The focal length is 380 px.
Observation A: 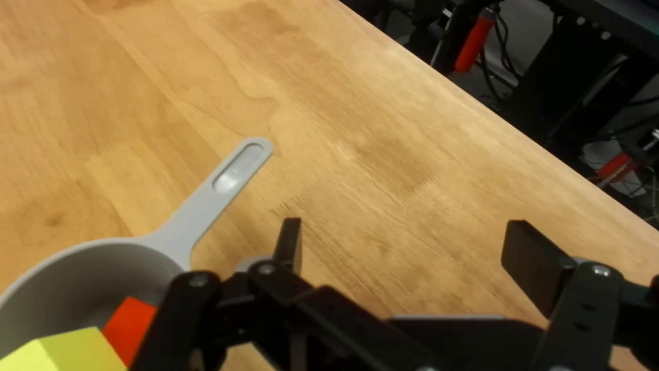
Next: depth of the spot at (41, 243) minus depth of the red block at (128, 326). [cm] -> ~4.9 cm
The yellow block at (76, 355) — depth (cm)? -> ~14.7 cm
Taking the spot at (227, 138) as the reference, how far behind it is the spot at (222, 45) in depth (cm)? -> ~6.2 cm
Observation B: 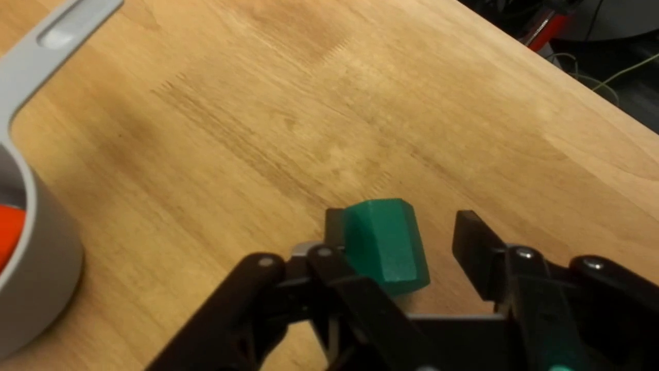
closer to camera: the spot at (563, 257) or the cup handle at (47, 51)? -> the cup handle at (47, 51)
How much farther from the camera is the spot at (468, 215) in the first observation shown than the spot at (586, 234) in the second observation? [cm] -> 5.2 cm
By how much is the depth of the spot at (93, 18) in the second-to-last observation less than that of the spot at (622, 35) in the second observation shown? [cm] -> 87.4 cm
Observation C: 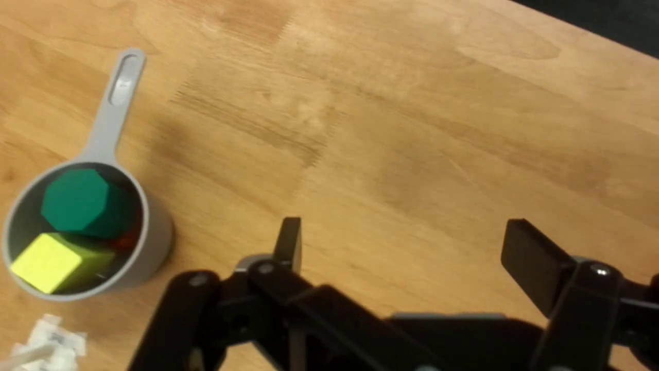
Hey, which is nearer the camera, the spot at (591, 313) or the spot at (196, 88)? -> the spot at (591, 313)
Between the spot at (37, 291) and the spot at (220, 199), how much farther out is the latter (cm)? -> ~7.7 cm
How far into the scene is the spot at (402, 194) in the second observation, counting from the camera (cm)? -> ~21.5 cm
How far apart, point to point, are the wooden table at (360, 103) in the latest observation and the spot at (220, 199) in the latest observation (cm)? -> ~13.7 cm
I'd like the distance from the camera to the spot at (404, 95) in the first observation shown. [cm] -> ~34.4 cm
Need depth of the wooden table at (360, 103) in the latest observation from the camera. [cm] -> ~31.4 cm
